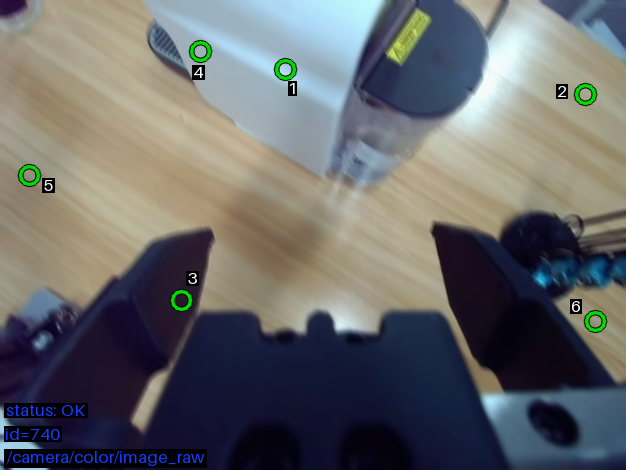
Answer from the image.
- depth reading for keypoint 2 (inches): 15.8
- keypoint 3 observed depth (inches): 3.9
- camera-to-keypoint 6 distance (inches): 14.2
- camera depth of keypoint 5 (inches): 12.8
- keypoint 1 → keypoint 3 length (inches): 7.3
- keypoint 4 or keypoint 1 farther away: keypoint 4
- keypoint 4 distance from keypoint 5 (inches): 10.0
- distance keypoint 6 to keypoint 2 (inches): 12.5
